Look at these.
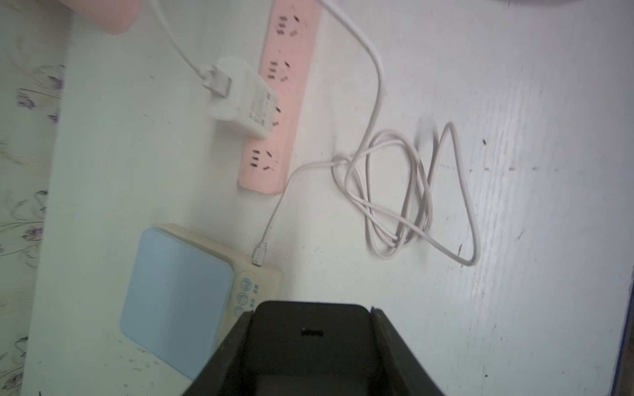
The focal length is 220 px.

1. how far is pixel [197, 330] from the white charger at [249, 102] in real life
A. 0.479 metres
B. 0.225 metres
B. 0.225 metres
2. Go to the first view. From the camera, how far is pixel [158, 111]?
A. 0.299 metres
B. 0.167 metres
A. 0.299 metres
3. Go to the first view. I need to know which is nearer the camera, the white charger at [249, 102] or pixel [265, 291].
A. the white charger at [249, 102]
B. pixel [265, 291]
A. the white charger at [249, 102]
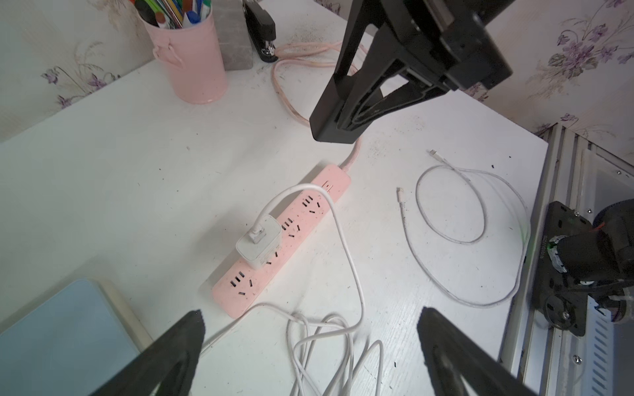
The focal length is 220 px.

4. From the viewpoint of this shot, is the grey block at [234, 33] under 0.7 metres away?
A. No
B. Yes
B. Yes
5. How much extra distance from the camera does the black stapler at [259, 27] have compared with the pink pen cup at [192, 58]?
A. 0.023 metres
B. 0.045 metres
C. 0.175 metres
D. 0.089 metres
D. 0.089 metres
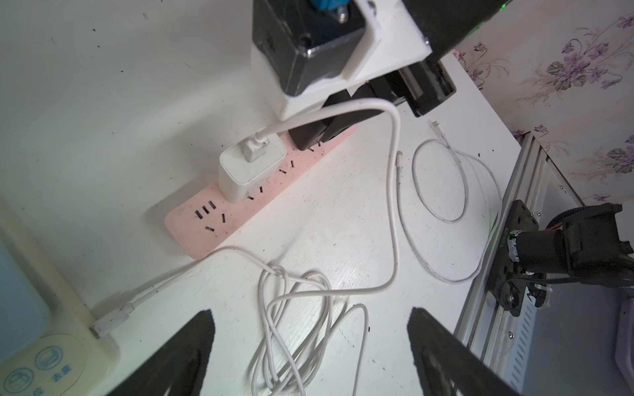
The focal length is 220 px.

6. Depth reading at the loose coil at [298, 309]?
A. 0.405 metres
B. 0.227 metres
B. 0.227 metres
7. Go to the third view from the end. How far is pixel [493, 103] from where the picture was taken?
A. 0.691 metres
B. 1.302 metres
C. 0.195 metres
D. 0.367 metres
C. 0.195 metres
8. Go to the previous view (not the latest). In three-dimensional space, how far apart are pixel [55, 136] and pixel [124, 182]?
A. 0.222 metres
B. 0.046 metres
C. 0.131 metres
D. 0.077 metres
C. 0.131 metres
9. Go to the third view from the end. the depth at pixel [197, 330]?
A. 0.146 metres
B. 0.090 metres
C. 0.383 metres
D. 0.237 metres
D. 0.237 metres
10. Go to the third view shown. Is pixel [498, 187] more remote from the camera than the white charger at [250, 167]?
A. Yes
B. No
A. Yes
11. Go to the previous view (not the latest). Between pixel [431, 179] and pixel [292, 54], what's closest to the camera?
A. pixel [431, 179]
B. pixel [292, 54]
A. pixel [431, 179]
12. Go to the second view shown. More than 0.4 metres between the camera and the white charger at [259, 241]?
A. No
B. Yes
A. No
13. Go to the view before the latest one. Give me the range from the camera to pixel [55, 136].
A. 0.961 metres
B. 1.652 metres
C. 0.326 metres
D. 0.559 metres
C. 0.326 metres
